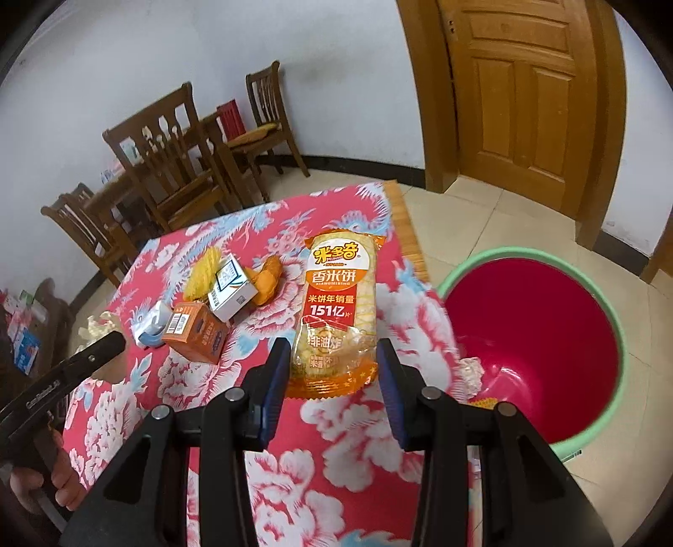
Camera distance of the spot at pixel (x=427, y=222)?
116.4 centimetres
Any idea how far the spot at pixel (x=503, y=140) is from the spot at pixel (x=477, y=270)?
125.7 centimetres
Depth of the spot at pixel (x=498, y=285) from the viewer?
29.0 centimetres
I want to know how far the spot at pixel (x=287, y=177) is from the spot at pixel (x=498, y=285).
191.2 centimetres
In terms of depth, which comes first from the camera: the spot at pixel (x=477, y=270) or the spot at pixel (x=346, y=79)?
the spot at pixel (x=477, y=270)
